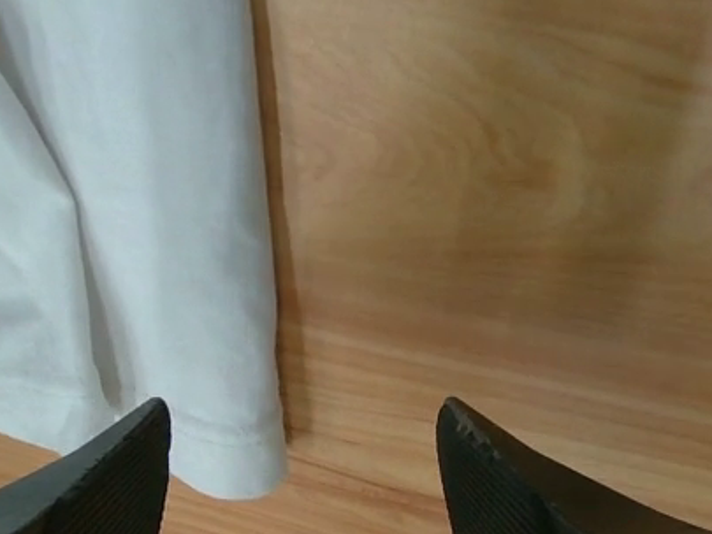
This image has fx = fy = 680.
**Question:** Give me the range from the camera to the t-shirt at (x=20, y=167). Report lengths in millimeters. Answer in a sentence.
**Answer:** The distance from the camera to the t-shirt at (x=20, y=167) is 179 millimeters.

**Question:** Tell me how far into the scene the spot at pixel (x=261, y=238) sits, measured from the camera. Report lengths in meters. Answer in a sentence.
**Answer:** From where the picture was taken, the spot at pixel (x=261, y=238) is about 0.171 meters away.

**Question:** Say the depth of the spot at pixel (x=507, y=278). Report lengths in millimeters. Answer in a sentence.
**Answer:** The range from the camera to the spot at pixel (x=507, y=278) is 163 millimeters.

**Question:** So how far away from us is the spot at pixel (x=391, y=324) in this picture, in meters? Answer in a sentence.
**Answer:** The estimated depth of the spot at pixel (x=391, y=324) from the camera is 0.177 meters.

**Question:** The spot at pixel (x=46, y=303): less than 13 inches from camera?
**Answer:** Yep.

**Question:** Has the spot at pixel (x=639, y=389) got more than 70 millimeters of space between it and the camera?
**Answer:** Yep.

